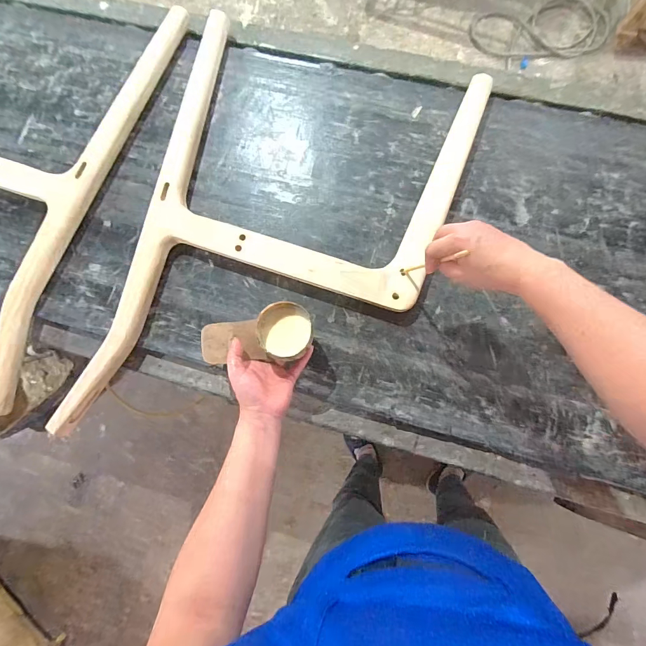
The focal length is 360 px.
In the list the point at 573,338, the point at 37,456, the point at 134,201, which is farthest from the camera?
the point at 37,456

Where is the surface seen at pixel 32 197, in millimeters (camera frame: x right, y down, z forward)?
(-523, -228, 657)

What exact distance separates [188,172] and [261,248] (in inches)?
8.12

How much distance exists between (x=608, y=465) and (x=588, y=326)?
14.15 inches

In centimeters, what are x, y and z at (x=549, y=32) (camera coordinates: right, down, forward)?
(86.3, -110.9, 129.7)

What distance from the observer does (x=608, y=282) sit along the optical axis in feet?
1.81

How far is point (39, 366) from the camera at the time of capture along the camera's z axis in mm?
1365

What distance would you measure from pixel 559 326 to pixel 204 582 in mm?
409

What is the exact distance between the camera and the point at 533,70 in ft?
4.26

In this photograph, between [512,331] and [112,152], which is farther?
[112,152]

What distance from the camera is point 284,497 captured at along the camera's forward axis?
1.24 m

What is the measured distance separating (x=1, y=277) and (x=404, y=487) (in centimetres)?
120.5

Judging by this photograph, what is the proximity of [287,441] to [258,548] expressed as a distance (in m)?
0.90

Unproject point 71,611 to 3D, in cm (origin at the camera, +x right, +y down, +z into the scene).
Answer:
(-81.1, 93.1, 120.5)

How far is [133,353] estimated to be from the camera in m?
0.61

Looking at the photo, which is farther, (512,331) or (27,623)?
(27,623)

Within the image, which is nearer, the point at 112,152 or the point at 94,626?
the point at 112,152

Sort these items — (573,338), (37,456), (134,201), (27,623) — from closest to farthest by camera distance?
1. (573,338)
2. (134,201)
3. (27,623)
4. (37,456)

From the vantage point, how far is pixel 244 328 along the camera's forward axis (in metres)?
0.55

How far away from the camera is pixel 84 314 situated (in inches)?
25.21

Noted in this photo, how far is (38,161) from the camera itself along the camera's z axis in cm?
68.4

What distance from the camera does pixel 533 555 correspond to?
1.09m

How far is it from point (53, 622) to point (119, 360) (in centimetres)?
117.7
